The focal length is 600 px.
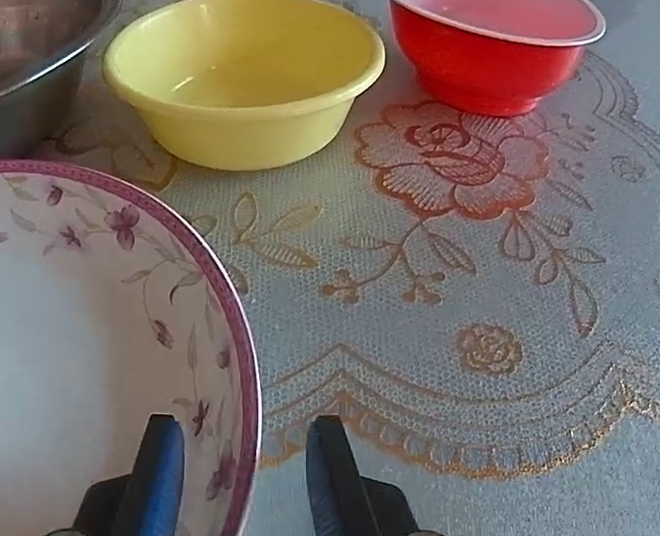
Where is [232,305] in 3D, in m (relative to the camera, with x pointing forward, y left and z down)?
(0.153, 0.025, 0.010)

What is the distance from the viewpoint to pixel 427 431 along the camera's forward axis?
165 mm

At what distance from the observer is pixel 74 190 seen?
186 millimetres

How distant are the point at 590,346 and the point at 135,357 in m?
0.15

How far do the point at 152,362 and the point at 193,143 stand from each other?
0.09 meters

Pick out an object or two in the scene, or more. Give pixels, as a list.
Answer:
- lace-patterned table (596, 373)

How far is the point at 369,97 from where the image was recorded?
28.5cm

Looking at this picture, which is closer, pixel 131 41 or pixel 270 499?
pixel 270 499

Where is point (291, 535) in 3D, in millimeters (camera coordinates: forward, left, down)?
(141, 8, 68)

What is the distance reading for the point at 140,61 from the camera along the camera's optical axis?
9.51 inches

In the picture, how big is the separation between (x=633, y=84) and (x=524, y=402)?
256 mm

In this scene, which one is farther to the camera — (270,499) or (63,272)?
(63,272)

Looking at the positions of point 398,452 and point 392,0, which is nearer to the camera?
point 398,452

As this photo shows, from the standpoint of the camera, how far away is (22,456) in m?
0.14

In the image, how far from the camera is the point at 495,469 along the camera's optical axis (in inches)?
6.20

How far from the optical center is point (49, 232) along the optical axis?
0.614 feet

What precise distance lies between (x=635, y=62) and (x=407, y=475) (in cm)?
33.6

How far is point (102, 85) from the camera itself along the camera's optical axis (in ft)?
0.93
